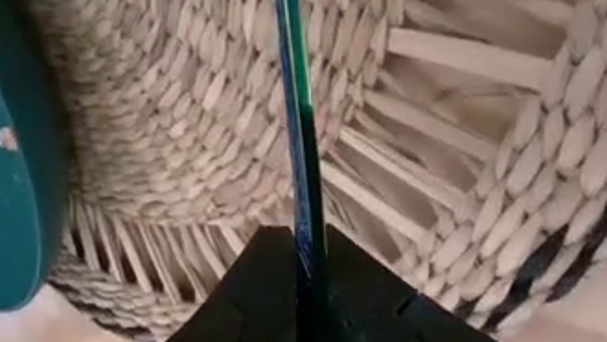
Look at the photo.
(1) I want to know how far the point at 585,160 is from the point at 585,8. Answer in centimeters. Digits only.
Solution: 2.9
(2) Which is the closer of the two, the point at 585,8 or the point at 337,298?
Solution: point at 337,298
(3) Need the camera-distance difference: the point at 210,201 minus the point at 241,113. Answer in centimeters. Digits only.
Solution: 2.5
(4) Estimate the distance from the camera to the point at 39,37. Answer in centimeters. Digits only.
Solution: 20.3
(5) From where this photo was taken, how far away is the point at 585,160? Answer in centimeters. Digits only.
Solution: 11.8
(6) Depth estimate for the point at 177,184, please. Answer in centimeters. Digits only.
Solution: 19.5
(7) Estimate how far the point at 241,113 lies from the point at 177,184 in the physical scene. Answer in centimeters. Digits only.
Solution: 4.5
